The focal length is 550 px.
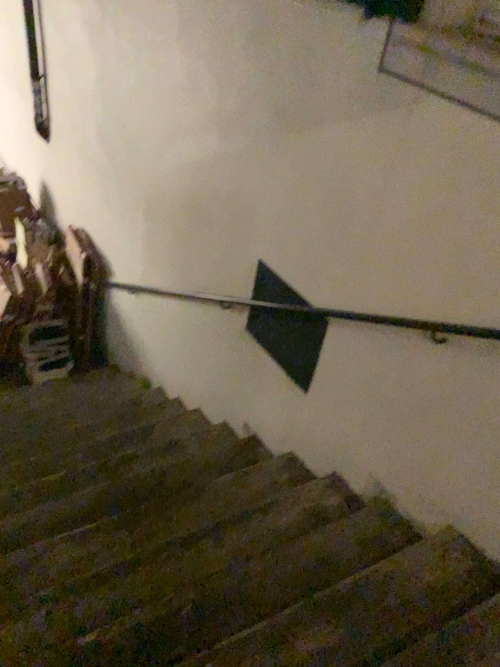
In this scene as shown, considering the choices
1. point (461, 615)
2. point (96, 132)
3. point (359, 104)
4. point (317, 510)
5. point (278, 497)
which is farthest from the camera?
point (96, 132)

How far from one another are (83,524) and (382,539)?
1.32 metres

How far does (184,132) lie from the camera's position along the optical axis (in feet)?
10.7

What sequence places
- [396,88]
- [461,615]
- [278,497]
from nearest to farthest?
1. [461,615]
2. [396,88]
3. [278,497]

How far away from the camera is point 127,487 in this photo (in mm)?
2773

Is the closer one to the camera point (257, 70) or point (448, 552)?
point (448, 552)

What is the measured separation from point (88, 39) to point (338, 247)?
314 centimetres

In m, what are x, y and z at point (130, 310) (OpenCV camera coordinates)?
(-1.02, -0.14, 4.72)

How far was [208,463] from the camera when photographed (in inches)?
118

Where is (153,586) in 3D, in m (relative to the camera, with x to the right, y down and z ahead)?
(-0.35, 0.96, 2.03)

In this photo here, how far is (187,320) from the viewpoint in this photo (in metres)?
3.84

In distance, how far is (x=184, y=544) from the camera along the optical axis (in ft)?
7.45

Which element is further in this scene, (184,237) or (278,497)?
(184,237)

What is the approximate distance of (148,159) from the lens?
12.5 ft

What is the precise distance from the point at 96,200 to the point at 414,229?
3.60 metres

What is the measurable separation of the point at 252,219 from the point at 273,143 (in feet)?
1.43

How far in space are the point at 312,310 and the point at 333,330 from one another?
154 millimetres

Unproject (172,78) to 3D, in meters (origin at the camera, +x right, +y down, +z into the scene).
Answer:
(-0.45, -1.45, 3.23)

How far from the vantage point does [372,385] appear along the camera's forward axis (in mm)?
2385

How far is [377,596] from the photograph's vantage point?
183cm

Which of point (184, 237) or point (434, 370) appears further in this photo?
point (184, 237)

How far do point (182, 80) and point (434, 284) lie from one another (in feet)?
6.55

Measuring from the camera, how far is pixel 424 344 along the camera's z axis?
2.08 meters
